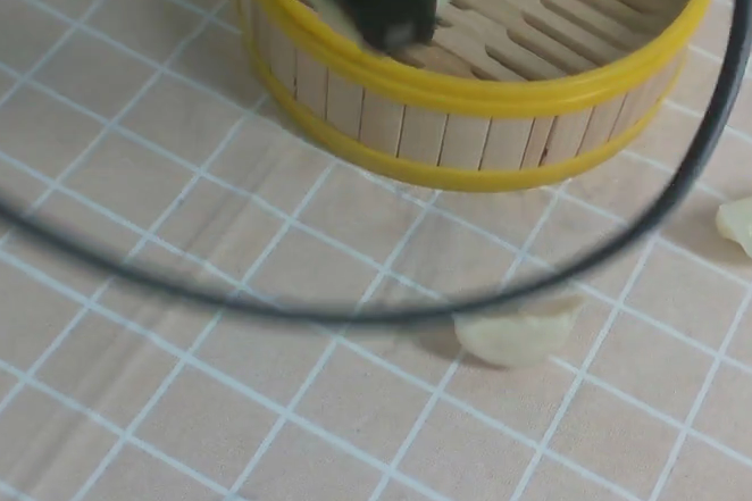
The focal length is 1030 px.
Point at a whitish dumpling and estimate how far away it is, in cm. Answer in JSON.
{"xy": [514, 339], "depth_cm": 42.9}
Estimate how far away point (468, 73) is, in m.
0.455
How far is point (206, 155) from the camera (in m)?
0.472
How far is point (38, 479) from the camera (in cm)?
39.9
